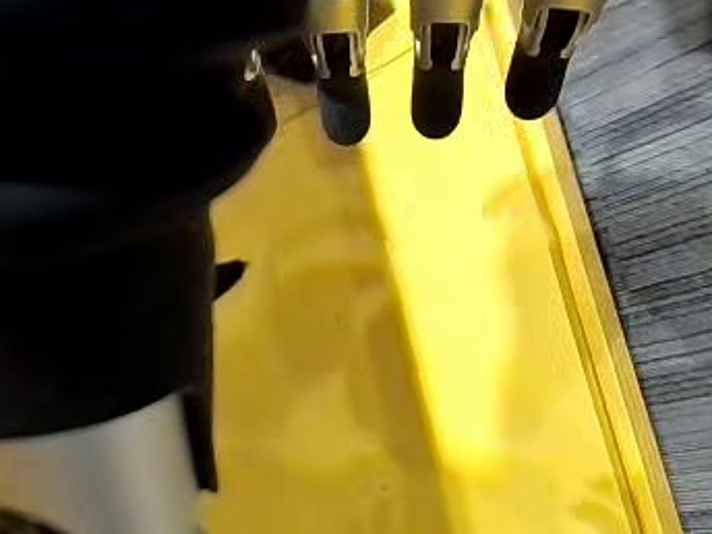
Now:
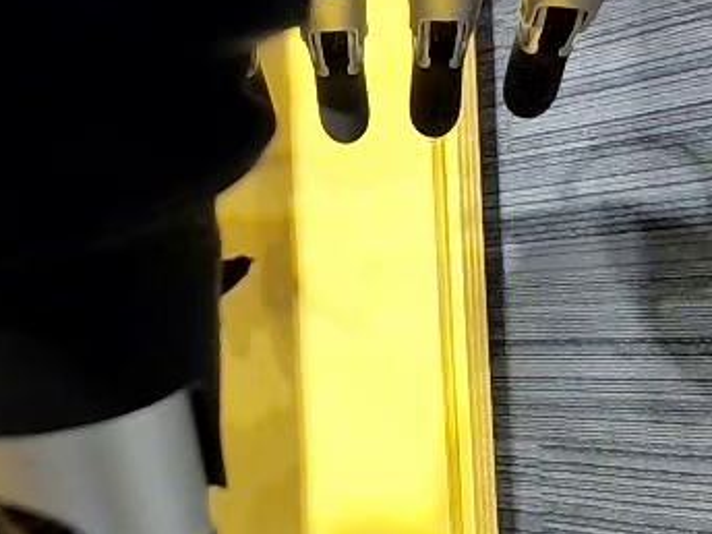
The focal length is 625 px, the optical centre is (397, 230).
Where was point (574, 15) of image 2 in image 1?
on the gripper
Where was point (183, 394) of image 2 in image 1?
on the gripper
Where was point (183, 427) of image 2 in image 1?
on the gripper
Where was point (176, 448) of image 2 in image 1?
on the gripper
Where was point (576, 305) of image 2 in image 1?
out of view
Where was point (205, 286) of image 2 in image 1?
on the gripper
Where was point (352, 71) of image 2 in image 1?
on the gripper
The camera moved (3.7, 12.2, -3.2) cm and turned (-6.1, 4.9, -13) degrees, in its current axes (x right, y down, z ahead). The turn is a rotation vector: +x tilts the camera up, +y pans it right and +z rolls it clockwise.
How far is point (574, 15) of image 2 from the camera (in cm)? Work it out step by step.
Match in image 1: it moves with the camera, so can't triangulate
Depth ≈ 12.7 cm
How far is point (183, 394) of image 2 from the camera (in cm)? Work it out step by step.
Match in image 1: it moves with the camera, so can't triangulate
Depth ≈ 6.5 cm
